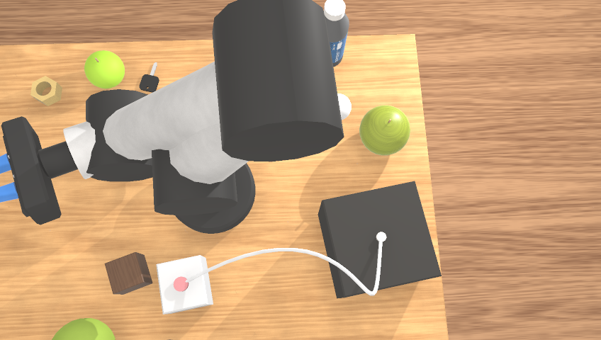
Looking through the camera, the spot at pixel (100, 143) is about 66.6 centimetres away.
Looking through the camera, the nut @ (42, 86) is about 79.0 centimetres away.
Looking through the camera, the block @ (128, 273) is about 68.1 centimetres away.
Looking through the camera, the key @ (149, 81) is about 80.3 centimetres away.
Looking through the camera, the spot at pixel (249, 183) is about 72.7 centimetres away.
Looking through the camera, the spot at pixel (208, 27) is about 157.5 centimetres away.
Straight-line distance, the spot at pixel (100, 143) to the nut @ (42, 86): 21.6 centimetres.
